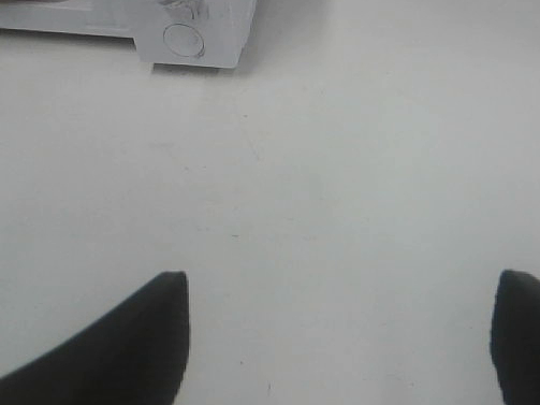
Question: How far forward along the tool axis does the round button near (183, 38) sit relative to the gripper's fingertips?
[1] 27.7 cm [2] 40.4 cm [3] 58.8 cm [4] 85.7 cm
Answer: [2]

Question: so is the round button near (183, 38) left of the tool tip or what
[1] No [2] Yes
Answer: [2]

